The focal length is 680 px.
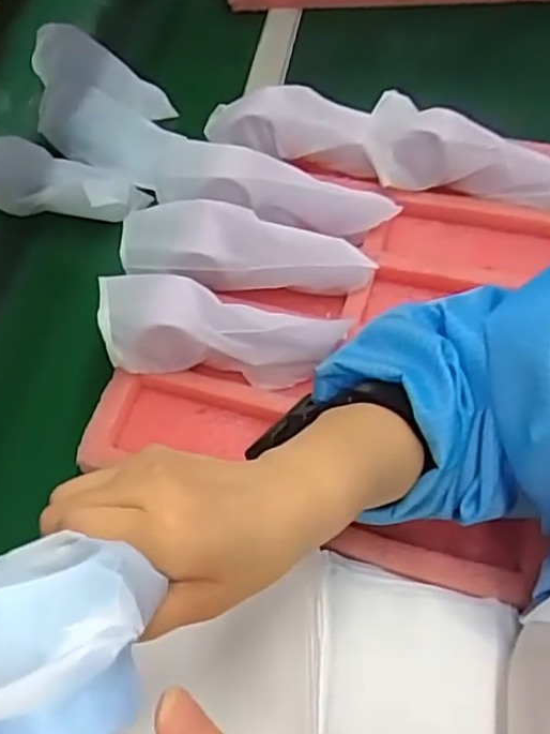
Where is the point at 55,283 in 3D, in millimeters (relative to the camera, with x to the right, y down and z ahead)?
(-239, -90, 706)

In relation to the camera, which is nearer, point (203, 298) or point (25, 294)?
point (203, 298)

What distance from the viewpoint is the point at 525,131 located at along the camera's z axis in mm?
988

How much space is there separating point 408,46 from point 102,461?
2.271 ft

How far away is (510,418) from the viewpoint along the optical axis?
37.8cm

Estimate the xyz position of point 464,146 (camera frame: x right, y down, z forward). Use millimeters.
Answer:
(155, -185, 609)

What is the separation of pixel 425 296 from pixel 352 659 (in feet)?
1.047

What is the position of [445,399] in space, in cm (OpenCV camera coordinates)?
(9.1, 1.8, 39.3)

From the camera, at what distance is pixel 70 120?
2.379 feet

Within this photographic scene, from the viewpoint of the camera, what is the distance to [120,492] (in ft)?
0.910

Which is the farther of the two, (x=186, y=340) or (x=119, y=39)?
(x=119, y=39)

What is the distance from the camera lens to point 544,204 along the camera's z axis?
62.9 cm

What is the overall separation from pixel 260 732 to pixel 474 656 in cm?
13.6

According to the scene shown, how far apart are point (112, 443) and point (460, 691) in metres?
0.282

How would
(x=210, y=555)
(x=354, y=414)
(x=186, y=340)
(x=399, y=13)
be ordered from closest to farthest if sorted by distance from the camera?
(x=210, y=555) → (x=354, y=414) → (x=186, y=340) → (x=399, y=13)

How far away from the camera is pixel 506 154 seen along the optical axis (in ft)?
1.990

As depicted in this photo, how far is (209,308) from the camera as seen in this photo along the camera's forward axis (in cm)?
52.3

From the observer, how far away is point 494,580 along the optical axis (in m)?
0.449

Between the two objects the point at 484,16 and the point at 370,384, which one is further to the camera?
the point at 484,16

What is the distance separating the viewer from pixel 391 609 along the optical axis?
1.433ft

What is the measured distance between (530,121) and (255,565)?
866mm

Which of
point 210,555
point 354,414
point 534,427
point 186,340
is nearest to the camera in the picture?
point 210,555

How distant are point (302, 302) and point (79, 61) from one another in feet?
1.435
